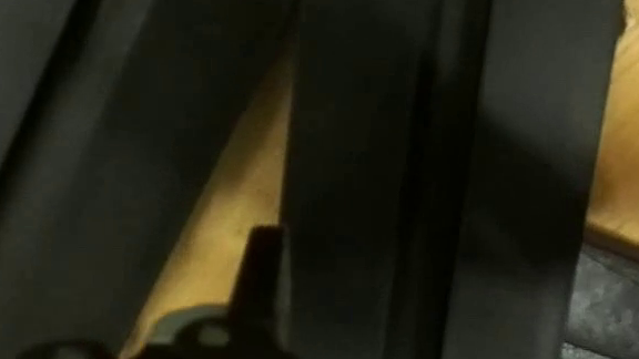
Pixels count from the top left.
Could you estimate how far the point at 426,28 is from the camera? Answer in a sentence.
I'd say 6.1in.
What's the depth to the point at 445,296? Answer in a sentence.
I'd estimate 6.7in.
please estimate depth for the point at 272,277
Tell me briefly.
Close to 5.3in.
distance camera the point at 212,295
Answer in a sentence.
It's 7.6in away.
